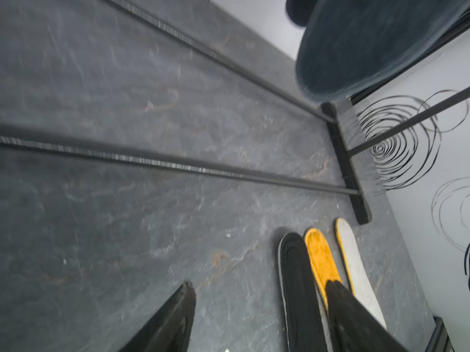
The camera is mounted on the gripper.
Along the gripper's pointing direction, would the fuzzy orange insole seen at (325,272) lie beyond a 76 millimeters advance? Yes.
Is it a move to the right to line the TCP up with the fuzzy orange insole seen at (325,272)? Yes.
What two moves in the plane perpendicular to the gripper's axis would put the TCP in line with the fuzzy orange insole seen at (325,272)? Right 102 millimeters / down 174 millimeters.
